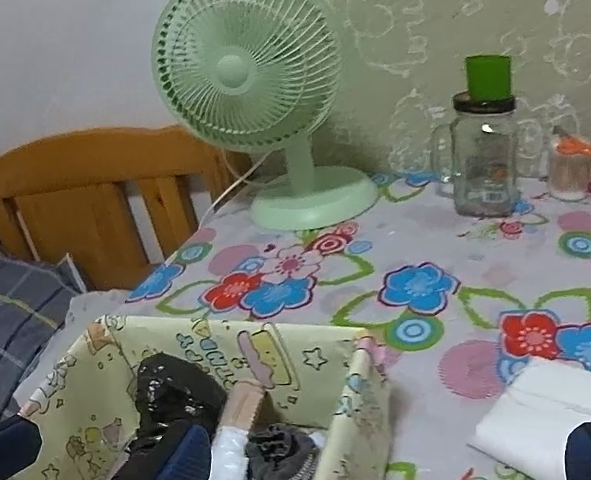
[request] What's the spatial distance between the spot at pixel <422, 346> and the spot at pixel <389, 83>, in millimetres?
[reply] I get 417 mm.
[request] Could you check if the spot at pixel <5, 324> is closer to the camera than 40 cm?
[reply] nope
